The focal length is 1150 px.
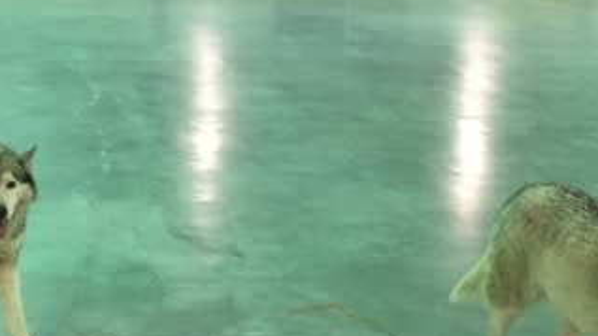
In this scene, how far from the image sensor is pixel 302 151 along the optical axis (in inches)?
340

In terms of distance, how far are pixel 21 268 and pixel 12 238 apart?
1.45 m

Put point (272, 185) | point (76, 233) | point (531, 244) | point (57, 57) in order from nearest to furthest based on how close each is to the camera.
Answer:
point (531, 244)
point (76, 233)
point (272, 185)
point (57, 57)

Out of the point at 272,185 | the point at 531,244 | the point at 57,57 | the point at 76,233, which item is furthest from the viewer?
the point at 57,57

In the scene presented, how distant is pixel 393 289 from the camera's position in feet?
18.3

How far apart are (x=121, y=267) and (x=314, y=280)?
98 cm

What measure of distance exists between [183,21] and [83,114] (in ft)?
28.4

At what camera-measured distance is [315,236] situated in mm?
6385

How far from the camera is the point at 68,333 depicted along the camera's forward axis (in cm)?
489

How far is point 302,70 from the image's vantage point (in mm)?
13013

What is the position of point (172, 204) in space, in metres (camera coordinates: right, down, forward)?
(-0.77, 0.22, 7.00)

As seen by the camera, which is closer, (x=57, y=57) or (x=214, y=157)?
(x=214, y=157)

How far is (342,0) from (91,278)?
1837 centimetres

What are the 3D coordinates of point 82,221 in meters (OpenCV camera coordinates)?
(-1.24, 0.31, 6.60)

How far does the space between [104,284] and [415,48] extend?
34.6 feet

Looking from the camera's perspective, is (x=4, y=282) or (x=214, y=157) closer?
(x=4, y=282)

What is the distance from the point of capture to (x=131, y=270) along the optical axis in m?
5.74

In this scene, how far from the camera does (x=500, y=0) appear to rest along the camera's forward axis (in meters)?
24.1

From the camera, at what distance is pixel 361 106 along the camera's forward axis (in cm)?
1072

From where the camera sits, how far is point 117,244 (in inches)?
242

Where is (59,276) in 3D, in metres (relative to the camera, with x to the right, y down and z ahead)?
(-1.18, 0.53, 5.65)

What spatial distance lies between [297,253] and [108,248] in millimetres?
1001
